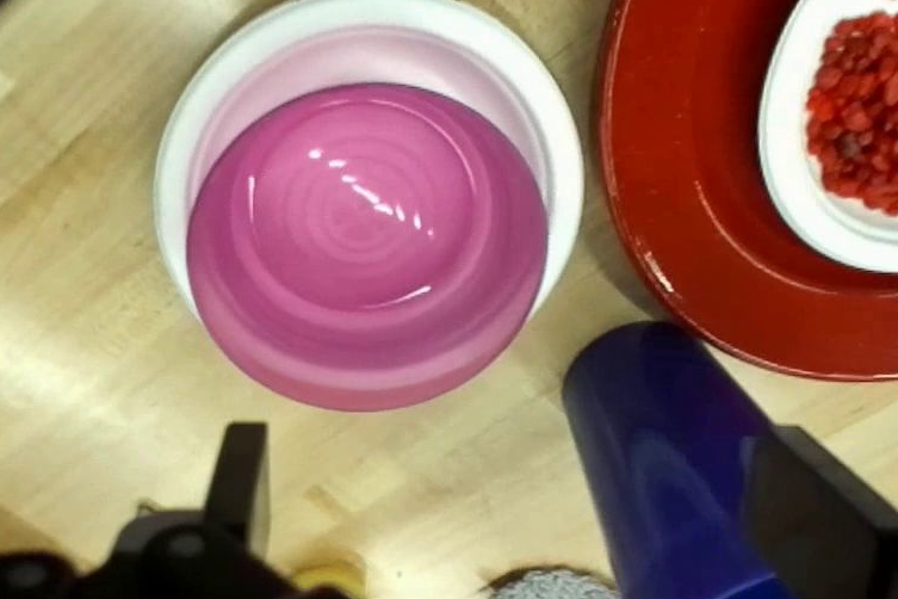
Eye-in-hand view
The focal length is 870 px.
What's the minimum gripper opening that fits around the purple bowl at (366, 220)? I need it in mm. It measures about 131 mm.
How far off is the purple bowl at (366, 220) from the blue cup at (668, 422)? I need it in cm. About 13.1 cm.
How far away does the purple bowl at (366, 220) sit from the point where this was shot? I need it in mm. The camera is 328 mm from the purple bowl at (366, 220).
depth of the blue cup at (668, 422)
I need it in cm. It's 30.8 cm away.
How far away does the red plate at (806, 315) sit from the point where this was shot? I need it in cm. Maybe 34.2 cm.
